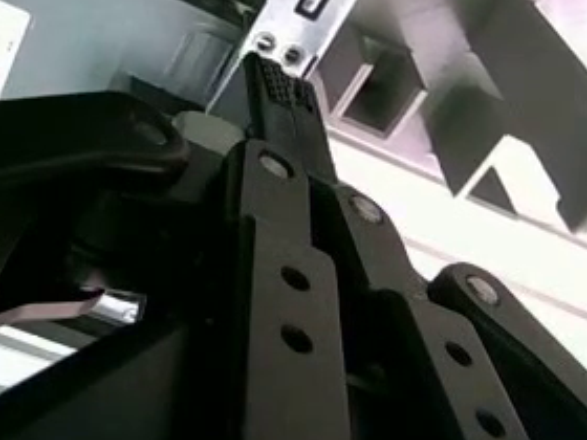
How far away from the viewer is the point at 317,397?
0.08m

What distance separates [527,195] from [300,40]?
0.880 feet

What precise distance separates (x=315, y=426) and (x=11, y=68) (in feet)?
0.48

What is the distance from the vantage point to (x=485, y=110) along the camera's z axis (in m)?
0.37

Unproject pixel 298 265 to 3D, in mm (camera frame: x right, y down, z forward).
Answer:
(0, 5, 99)

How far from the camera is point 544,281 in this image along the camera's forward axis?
46.8 cm

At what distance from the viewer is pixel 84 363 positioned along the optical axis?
80mm

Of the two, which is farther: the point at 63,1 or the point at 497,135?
the point at 497,135

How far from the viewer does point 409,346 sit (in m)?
0.10

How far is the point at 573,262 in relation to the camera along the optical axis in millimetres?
461

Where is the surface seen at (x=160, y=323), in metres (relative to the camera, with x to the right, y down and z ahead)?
(-0.015, 0.011, 0.091)

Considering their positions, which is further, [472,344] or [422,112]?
[422,112]

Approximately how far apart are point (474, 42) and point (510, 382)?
0.28 meters

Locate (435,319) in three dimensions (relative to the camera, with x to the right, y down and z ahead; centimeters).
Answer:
(1.7, 1.2, 10.3)

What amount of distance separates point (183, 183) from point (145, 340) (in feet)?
0.11

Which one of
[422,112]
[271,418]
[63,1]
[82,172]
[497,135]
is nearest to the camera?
[271,418]

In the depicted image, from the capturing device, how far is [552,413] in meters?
0.11

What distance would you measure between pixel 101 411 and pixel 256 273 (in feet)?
0.08

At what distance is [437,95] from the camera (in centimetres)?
38.6

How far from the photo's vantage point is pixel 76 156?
10.0 cm

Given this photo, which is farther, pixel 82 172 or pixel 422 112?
pixel 422 112

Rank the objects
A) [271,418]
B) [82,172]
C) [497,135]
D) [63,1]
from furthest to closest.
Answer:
[497,135], [63,1], [82,172], [271,418]

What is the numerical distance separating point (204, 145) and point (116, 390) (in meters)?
0.06
